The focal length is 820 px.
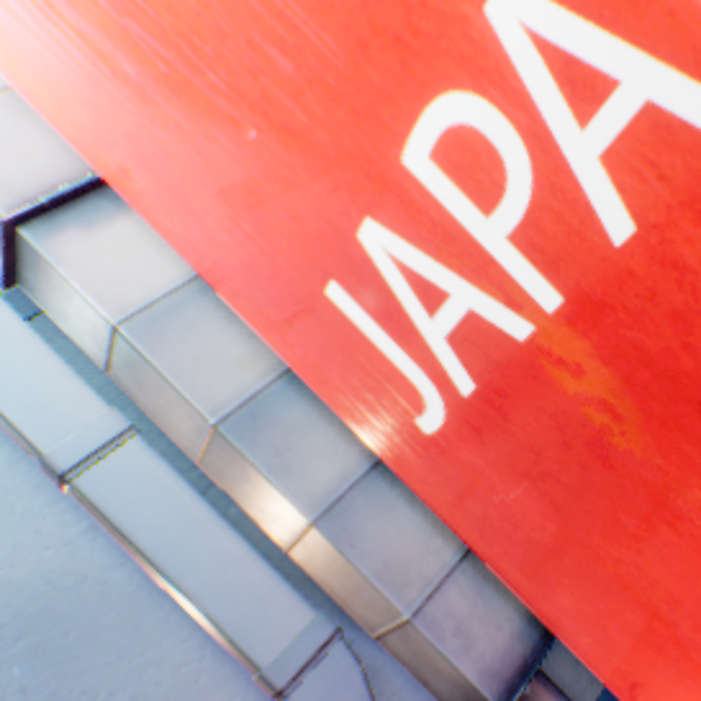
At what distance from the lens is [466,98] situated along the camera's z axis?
1852 mm

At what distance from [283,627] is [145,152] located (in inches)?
68.7

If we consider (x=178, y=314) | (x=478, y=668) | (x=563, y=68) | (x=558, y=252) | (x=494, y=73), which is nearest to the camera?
(x=563, y=68)

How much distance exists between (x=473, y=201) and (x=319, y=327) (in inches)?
36.8

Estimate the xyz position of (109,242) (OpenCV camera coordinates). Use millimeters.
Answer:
(-845, -392, 3389)

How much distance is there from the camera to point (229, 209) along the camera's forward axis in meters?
2.78

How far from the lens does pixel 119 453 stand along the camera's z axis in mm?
3325

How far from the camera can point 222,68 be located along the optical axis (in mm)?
2403

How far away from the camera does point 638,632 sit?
8.29 ft

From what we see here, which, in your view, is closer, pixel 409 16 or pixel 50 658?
pixel 409 16

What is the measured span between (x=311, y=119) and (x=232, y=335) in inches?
50.0

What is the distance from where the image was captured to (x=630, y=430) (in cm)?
205

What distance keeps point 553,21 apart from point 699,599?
1636 millimetres

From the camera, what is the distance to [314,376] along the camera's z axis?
3010 mm

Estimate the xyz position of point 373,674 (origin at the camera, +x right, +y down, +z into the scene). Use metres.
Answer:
(0.12, 1.32, 3.35)

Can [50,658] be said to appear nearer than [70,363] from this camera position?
Yes

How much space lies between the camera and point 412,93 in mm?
1960

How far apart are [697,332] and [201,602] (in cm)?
214

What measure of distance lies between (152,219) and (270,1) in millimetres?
1201

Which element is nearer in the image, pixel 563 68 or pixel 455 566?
pixel 563 68

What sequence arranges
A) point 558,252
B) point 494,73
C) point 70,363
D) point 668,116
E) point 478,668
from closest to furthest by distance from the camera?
1. point 668,116
2. point 494,73
3. point 558,252
4. point 478,668
5. point 70,363

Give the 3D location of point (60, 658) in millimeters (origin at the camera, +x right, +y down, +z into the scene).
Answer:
(-954, 1079, 3115)

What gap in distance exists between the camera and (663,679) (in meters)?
2.57
